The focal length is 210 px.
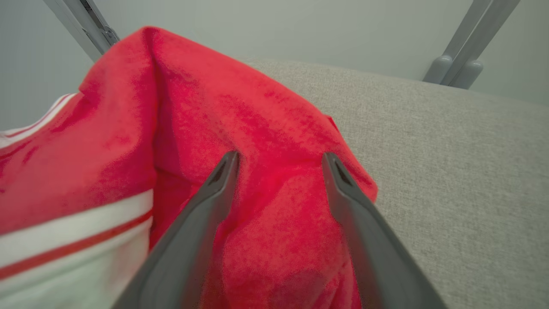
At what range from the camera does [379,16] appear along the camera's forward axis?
1.468ft

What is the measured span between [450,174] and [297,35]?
1.625 ft

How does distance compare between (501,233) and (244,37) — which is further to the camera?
(244,37)

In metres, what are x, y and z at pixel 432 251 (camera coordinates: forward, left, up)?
(0.133, -0.104, -0.069)

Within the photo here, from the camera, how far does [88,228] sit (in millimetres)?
70

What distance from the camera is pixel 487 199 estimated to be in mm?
149

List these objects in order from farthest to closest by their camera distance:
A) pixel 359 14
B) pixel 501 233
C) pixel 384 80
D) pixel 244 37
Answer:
pixel 244 37 > pixel 359 14 > pixel 384 80 > pixel 501 233

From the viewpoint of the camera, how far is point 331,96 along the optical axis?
0.23 m

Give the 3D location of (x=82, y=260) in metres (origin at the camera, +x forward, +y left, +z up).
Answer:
(0.068, 0.067, -0.039)

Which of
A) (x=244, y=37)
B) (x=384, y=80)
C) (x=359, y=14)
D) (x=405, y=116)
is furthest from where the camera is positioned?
(x=244, y=37)

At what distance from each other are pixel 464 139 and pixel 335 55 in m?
0.43

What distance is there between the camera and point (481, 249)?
0.428ft

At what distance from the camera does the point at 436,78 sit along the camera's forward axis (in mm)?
499

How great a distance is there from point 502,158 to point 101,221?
275 millimetres

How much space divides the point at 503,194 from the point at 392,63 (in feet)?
1.51

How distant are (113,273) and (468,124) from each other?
0.28 metres

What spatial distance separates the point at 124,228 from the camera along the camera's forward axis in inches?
3.10

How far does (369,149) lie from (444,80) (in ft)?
1.57

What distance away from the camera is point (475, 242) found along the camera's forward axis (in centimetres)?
13.4

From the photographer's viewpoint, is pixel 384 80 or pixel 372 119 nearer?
pixel 372 119

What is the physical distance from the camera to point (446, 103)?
216 millimetres

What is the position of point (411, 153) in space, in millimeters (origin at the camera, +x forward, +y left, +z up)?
(178, -118, -6)

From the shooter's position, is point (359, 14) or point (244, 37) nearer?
point (359, 14)
